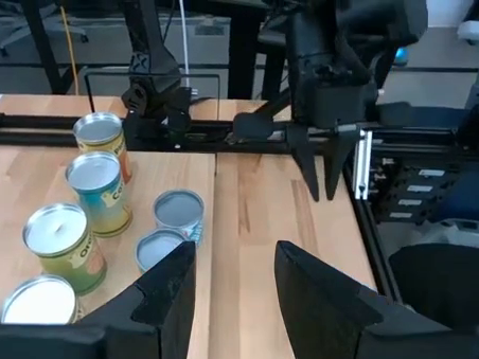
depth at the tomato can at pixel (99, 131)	476 mm
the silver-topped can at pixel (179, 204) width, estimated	68 mm
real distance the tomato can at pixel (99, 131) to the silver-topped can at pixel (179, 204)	155 mm
